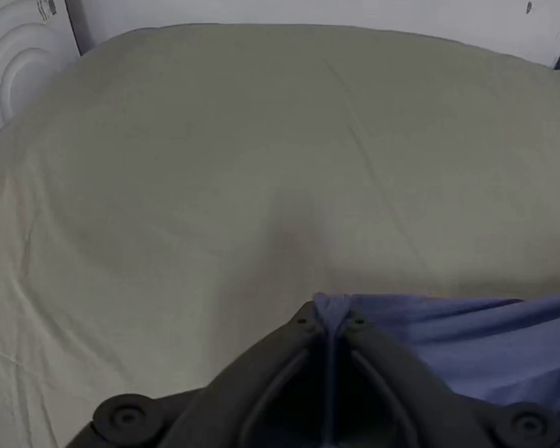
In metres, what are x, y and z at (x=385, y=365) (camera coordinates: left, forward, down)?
(-0.028, 0.071, 0.041)

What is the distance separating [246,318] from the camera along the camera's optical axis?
0.22 metres

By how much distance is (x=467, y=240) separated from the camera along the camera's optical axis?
0.24 m

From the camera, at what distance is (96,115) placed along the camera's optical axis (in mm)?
430

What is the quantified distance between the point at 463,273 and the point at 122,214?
1.161 ft

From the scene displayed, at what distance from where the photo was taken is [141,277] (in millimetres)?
249

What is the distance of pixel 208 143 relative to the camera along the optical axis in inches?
13.82

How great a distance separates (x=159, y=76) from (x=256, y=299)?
0.50 m

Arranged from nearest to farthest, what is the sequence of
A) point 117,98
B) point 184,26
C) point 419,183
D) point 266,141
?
1. point 419,183
2. point 266,141
3. point 117,98
4. point 184,26

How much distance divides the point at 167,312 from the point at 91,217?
160mm

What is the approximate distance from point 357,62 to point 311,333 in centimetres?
55.9

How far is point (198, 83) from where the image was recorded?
0.46 m

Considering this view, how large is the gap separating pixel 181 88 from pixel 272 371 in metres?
0.51

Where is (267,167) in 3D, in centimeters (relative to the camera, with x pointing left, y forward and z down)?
(1.5, 31.8, -6.3)

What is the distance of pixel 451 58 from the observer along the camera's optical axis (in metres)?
0.53

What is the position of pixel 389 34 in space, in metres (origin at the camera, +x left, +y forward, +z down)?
(-0.294, 0.635, -0.530)

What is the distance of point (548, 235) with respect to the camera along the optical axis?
0.741ft

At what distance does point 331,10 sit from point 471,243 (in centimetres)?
80.2

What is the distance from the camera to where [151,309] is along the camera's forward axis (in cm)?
23.2

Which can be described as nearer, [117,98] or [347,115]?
[347,115]

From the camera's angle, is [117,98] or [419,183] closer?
[419,183]

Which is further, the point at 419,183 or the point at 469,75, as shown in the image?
the point at 469,75

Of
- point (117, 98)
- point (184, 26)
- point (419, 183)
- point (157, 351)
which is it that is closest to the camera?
point (157, 351)
